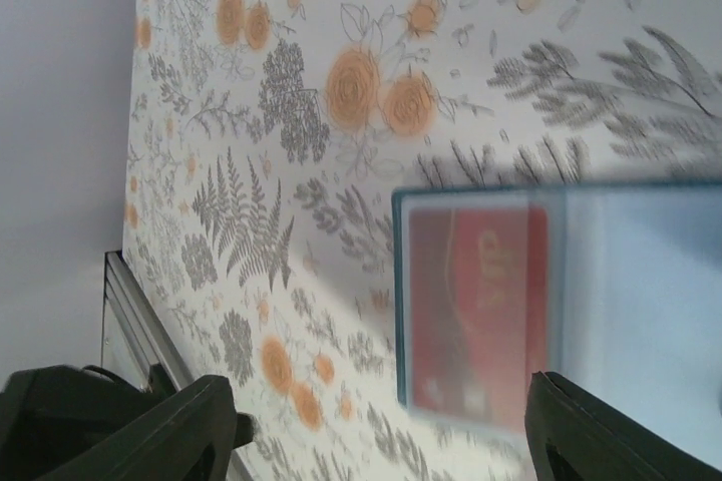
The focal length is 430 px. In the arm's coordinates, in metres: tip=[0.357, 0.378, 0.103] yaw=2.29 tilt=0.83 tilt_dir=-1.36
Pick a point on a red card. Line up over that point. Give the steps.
Red card: pixel (478, 248)
Going straight down, the gripper lands at: (542, 326)
Error right in the image ≈ -0.024 m
Error up in the image ≈ 0.027 m
Image right, in the arm's axes = (cos(yaw), sin(yaw)) = (cos(2.29), sin(2.29)) = (-0.659, 0.752)
Image up, in the arm's axes = (-sin(yaw), cos(yaw)) = (-0.752, -0.659)
Move = error right × image right + error up × image up = -0.024 × (-0.659, 0.752) + 0.027 × (-0.752, -0.659) = (-0.004, -0.036) m
Goal = tip + move = (0.357, 0.378) + (-0.004, -0.036) = (0.353, 0.342) m
Distance to move = √((-0.004)² + (-0.036)²) = 0.036 m
Lined up to begin with (within 0.02 m)? 0.036 ≥ 0.02, so no
